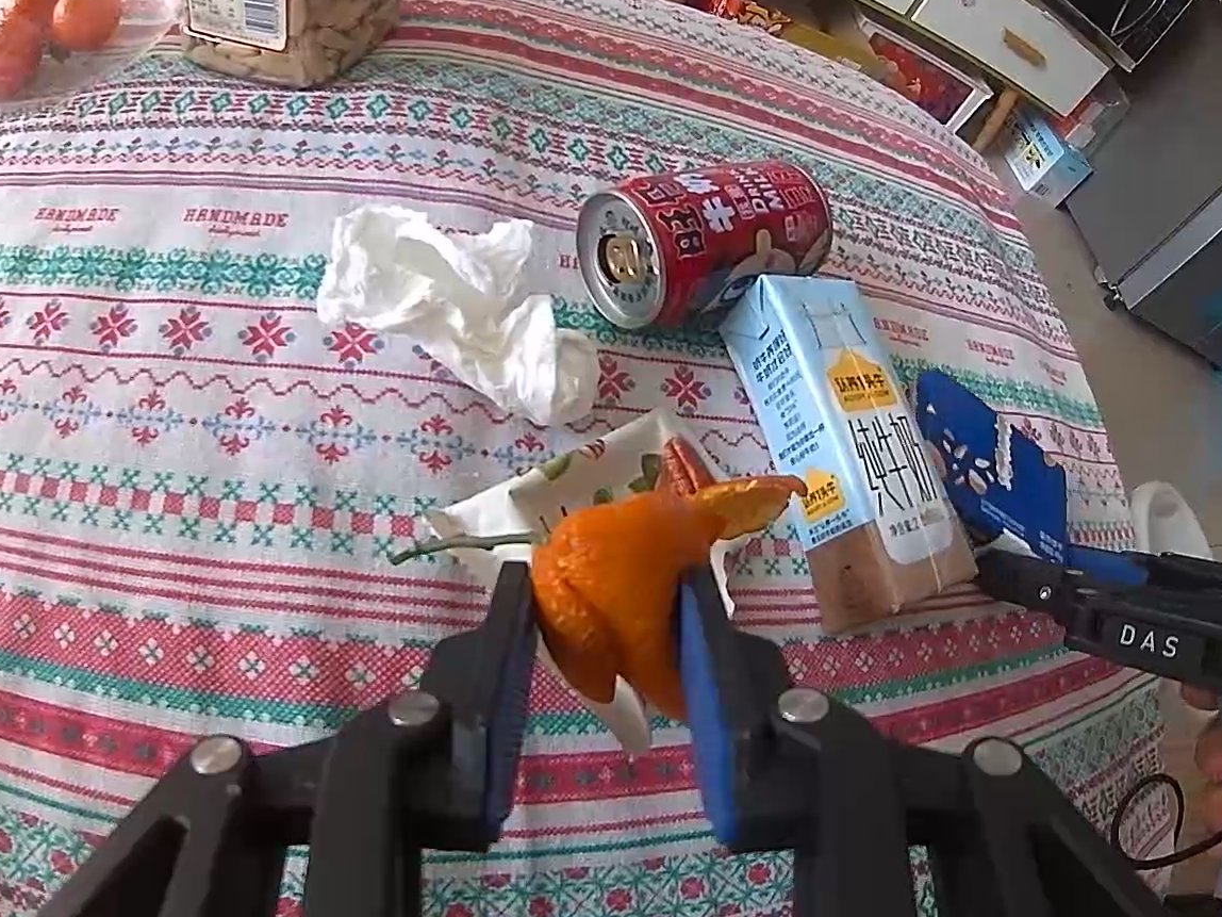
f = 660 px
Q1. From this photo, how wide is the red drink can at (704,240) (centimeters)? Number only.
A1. 4.9

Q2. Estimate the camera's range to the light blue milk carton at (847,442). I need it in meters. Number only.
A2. 0.190

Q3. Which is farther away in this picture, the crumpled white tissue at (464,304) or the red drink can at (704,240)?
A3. red drink can

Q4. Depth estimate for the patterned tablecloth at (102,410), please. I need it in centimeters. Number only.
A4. 15.4

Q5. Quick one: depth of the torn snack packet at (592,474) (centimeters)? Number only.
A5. 18.4

